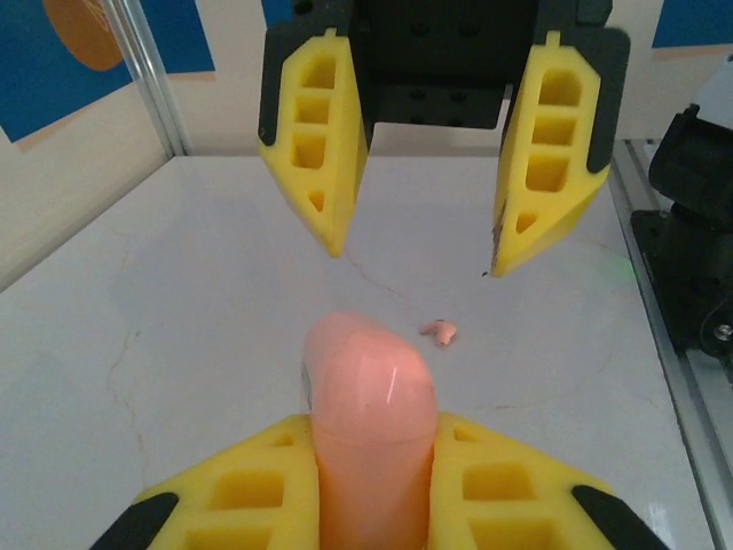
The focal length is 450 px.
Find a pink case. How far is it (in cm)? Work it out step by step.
Location: (372, 394)
Edges: (314, 437), (435, 426)
Span in the image = √((435 - 314)² + (437 - 426)²) = 121 px
True span ≈ 2.0 cm
Depth = focal length · true span / span in the image = 450 · 2.0 / 121 = 7.4 cm
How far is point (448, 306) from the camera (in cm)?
43.4
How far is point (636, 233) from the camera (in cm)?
47.8
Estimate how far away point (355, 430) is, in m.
0.069
